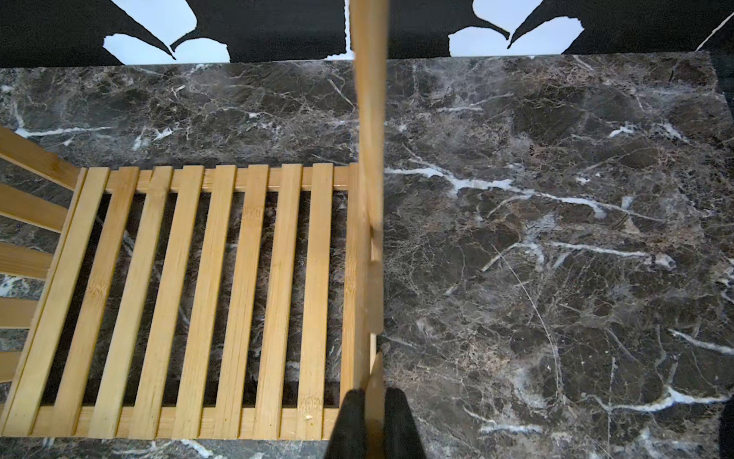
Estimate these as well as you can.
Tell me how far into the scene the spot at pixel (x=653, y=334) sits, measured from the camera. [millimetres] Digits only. 236
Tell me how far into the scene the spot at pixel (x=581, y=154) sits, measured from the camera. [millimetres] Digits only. 286
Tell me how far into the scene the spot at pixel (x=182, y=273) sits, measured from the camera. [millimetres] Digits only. 249
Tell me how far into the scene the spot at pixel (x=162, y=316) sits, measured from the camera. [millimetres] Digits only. 238
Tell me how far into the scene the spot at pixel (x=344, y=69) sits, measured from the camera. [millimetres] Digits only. 328
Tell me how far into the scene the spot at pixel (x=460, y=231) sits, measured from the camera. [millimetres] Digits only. 270
